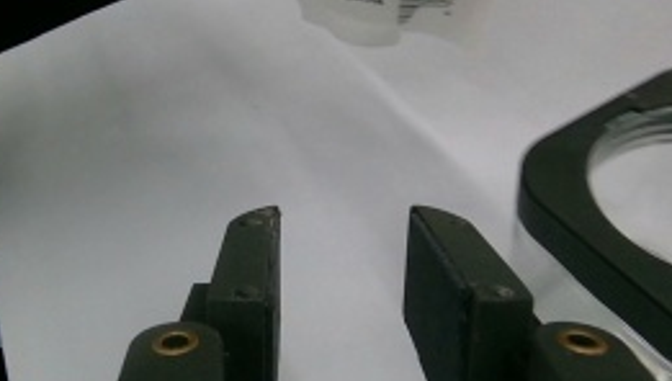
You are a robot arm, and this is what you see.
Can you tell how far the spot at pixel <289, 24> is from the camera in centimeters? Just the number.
36.1

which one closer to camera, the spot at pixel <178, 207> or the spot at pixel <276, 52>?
spot at pixel <178, 207>

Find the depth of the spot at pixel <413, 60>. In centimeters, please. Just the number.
31.8

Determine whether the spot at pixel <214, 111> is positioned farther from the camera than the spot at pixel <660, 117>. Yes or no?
yes

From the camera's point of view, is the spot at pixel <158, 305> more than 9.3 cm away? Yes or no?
yes

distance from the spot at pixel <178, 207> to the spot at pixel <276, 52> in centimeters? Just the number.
12.4

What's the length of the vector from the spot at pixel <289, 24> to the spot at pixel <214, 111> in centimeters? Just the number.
8.7

